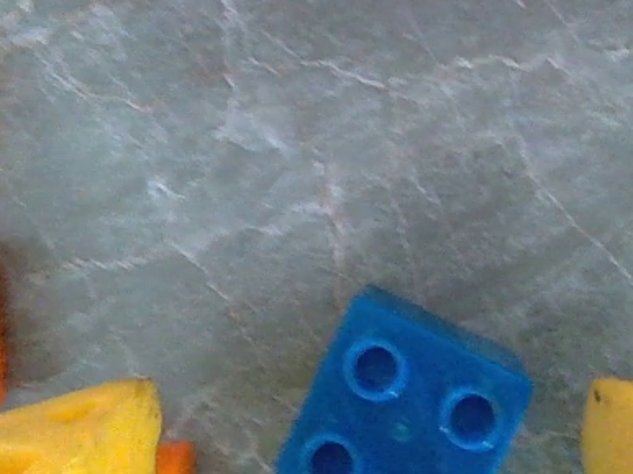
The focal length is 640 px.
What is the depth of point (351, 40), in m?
0.125
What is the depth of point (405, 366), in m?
0.097
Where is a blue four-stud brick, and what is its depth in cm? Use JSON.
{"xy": [405, 438], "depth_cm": 9.7}
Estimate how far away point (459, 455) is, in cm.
9.6
